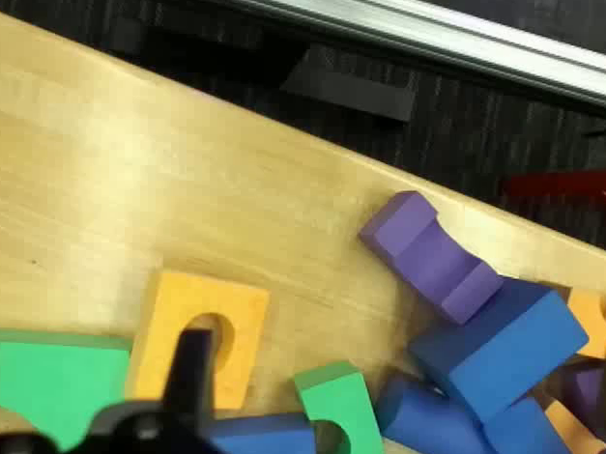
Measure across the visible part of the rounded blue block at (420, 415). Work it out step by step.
Real span ≈ 7.4 cm
Edge pixels: (379, 396), (493, 451)
Apparent span = √((493 - 379)² + (451 - 396)²) = 127 px
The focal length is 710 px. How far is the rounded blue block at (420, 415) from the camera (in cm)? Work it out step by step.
Depth = focal length · real span / apparent span = 710 · 7.4 / 127 = 41.4 cm
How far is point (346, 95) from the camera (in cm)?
156.4
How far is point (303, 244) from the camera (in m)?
0.45
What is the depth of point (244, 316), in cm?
42.3
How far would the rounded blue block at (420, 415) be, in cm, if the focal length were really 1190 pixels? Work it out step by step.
Depth = focal length · real span / apparent span = 1190 · 7.4 / 127 = 69.3 cm
